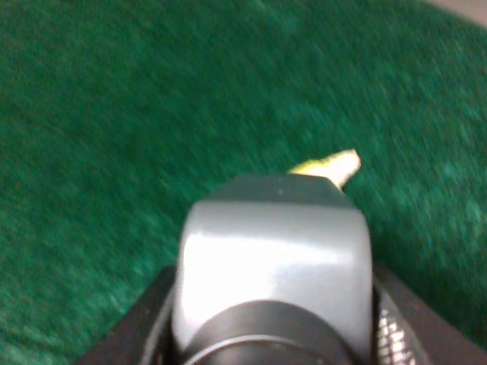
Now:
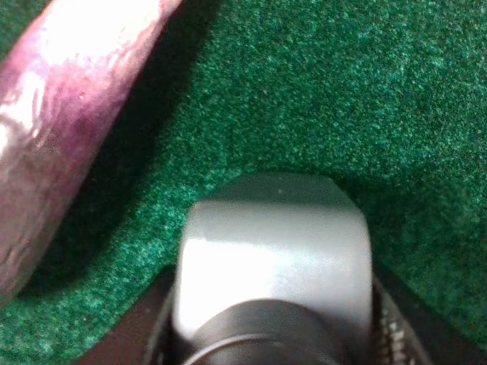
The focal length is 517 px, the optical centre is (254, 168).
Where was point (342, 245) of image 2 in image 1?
moved
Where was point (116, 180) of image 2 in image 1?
hidden
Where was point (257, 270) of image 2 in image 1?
moved
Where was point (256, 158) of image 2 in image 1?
hidden
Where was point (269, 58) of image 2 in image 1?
hidden
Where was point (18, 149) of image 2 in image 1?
hidden
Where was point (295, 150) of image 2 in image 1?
hidden
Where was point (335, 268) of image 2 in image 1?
moved
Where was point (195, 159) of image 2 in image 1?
hidden
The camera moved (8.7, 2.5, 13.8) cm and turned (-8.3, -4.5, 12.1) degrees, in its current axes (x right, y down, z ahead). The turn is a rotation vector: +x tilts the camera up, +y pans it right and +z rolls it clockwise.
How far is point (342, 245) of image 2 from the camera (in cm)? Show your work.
Same point in image 1: it moved, so can't triangulate
Depth by eye ≈ 9.8 cm
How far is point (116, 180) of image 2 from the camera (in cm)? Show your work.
Same point in image 1: hidden, so can't triangulate
Depth by eye ≈ 19.6 cm
